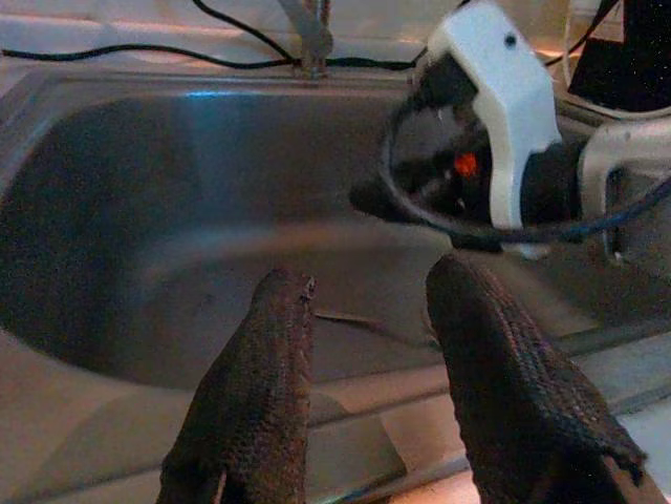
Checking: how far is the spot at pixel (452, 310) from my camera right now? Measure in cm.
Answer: 9.1 cm
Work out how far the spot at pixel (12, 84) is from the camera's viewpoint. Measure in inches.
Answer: 13.1 in
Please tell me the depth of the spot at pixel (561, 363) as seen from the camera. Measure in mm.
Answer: 65 mm
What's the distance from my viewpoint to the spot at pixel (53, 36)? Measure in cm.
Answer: 39.2 cm
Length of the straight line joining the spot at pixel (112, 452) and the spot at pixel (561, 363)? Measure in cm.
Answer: 9.7 cm
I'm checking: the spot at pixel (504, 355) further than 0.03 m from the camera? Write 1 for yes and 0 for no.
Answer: 1
